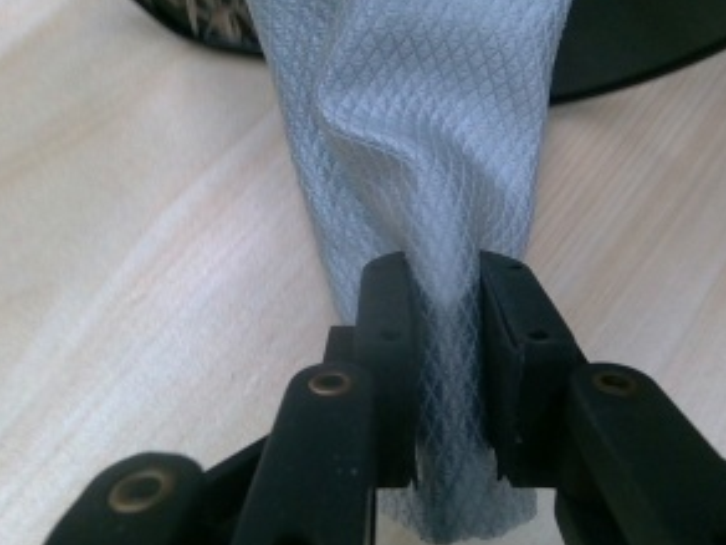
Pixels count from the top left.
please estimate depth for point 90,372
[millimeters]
129
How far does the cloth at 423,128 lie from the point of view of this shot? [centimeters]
9.0
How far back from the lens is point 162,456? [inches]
2.5
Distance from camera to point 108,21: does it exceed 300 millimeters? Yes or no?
no
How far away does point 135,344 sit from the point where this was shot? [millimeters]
131
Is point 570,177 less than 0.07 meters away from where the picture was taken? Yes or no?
no
